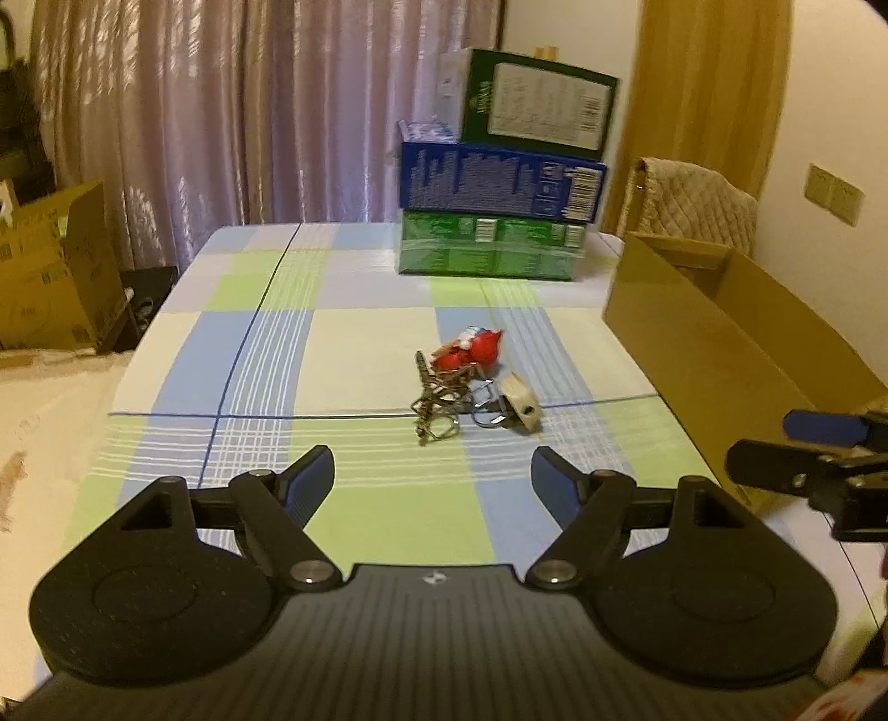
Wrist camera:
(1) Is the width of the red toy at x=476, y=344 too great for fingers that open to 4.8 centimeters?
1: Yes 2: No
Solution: 2
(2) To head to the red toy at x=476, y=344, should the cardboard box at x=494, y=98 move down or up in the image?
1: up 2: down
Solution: 2
